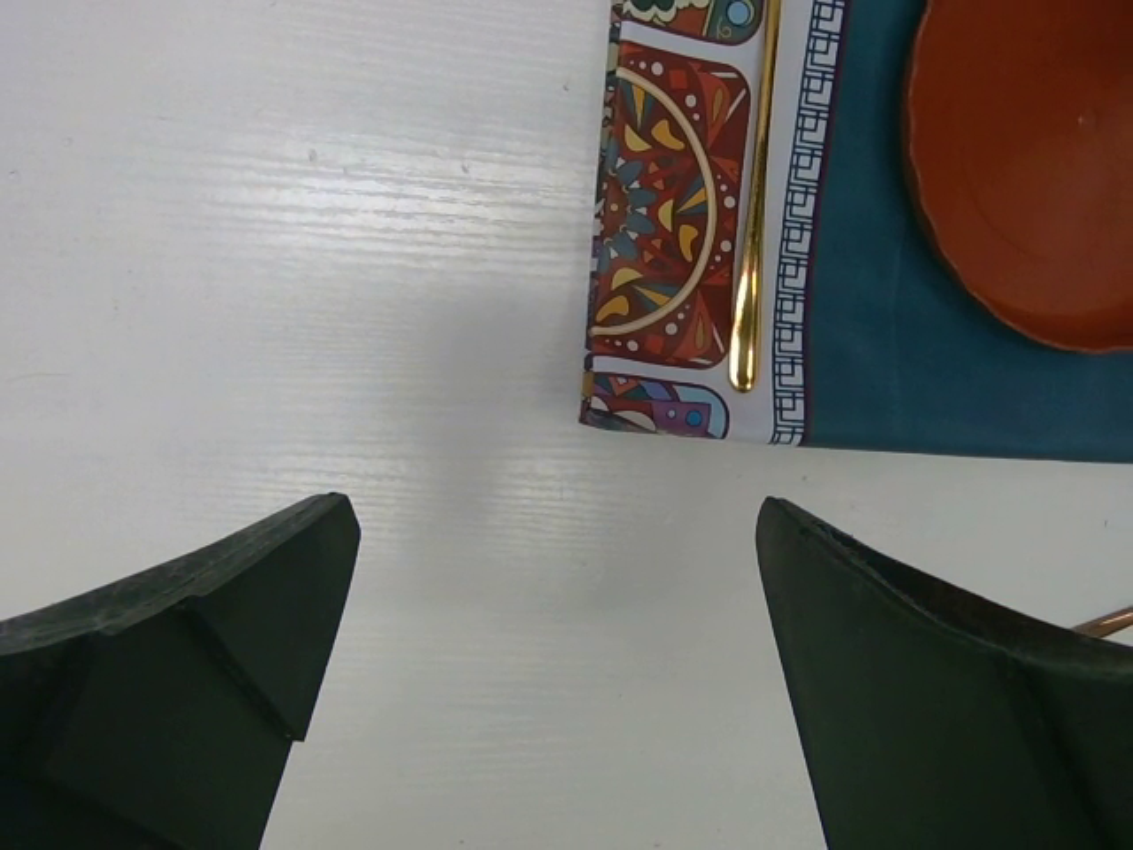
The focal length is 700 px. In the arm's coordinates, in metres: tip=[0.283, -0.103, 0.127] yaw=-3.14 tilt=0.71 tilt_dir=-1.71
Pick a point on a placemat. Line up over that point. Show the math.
Placemat: pixel (868, 355)
Going straight down, the gripper lands at: (527, 415)
Error right in the image: about 0.131 m
Error up in the image: about 0.024 m
Image right, in the arm's axes = (cos(yaw), sin(yaw)) = (cos(-3.14), sin(-3.14)) = (-1.000, -0.002)
Image up, in the arm's axes = (-sin(yaw), cos(yaw)) = (0.002, -1.000)
Move = error right * image right + error up * image up = 0.131 * (-1.000, -0.002) + 0.024 * (0.002, -1.000) = (-0.131, -0.024) m
Goal = tip + move = (0.283, -0.103) + (-0.131, -0.024) = (0.152, -0.127) m
Distance to move = sqrt((-0.131)^2 + (-0.024)^2) = 0.133 m
Lined up before moving (within 0.02 m)? 0.133 >= 0.02, so no
